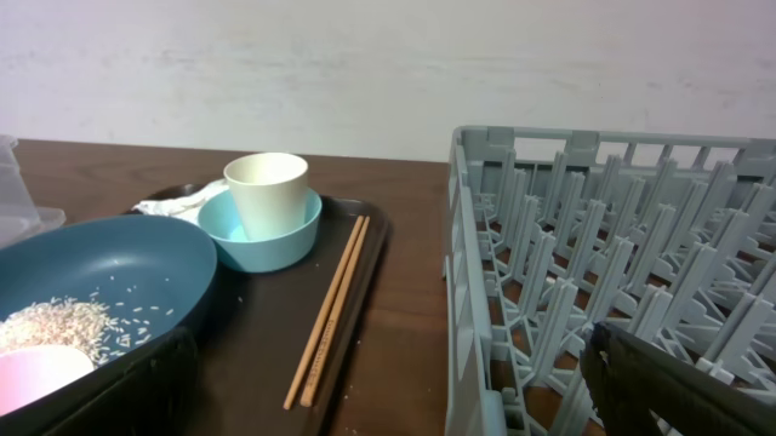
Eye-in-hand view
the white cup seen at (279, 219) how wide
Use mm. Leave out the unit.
65
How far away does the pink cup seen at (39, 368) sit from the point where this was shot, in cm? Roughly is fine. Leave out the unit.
20
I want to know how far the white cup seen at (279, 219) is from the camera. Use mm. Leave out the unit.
359
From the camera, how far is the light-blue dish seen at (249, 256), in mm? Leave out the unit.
352
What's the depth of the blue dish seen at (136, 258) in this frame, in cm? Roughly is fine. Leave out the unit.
36
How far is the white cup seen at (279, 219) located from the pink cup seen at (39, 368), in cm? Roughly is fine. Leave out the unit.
19
